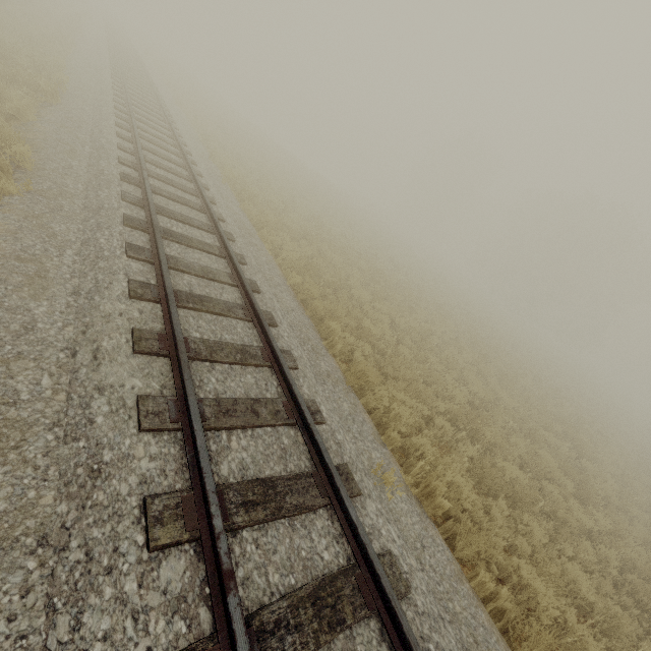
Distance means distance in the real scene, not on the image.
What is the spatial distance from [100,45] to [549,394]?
1354 inches

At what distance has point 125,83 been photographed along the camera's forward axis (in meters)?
14.3

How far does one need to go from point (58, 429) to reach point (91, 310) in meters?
1.68

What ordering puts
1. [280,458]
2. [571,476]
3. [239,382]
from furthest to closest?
1. [571,476]
2. [239,382]
3. [280,458]

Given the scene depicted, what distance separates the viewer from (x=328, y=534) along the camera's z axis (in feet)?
11.5

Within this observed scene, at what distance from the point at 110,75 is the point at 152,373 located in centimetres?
1821

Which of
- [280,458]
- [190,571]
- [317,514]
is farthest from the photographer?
[280,458]

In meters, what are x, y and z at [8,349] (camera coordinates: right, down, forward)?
(-3.16, 0.24, 3.24)

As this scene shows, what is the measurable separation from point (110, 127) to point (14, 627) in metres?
11.6

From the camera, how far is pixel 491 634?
12.9 feet

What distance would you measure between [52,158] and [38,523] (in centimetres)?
726

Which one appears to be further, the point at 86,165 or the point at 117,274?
the point at 86,165

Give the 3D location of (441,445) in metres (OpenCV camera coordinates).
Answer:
(2.71, 2.78, 7.58)

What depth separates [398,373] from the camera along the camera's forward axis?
29.2 ft

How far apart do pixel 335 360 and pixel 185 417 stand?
13.4 ft

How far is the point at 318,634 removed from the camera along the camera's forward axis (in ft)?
8.85

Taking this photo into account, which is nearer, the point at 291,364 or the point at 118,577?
the point at 118,577

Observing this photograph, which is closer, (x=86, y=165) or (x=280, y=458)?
(x=280, y=458)

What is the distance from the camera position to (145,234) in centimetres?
609

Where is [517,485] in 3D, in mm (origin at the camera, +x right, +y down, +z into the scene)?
(4464, 3730, 7578)

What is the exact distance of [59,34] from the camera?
1639 centimetres
